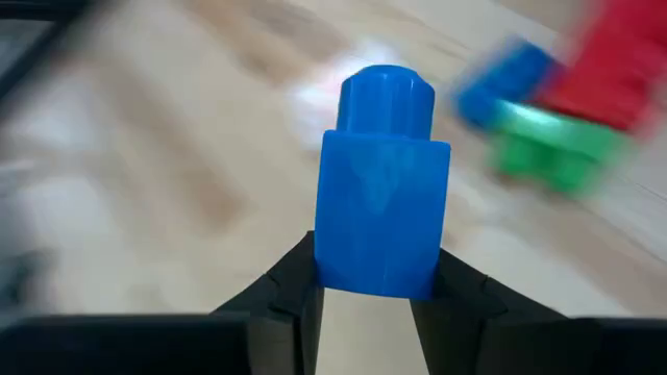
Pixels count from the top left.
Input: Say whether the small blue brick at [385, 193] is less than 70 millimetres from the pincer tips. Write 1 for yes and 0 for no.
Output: 1
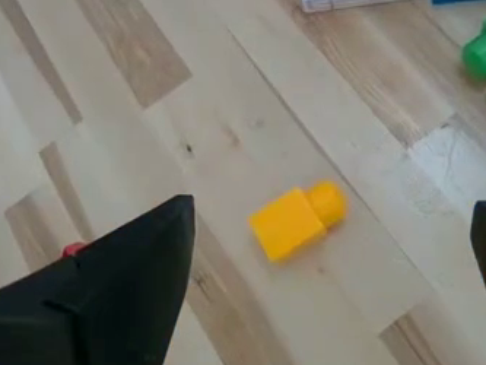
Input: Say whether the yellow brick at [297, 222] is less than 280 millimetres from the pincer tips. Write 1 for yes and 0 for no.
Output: 1
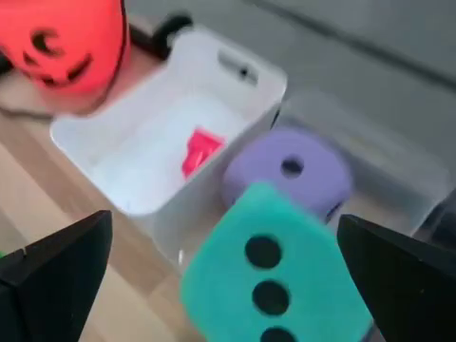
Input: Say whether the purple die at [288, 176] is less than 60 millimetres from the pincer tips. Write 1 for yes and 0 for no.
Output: 0
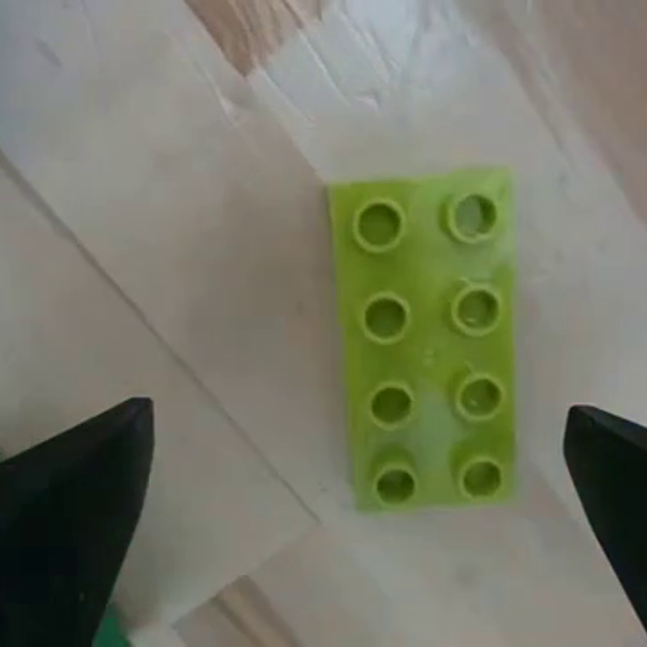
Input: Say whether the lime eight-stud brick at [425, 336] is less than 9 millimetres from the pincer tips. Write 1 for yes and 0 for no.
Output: 0
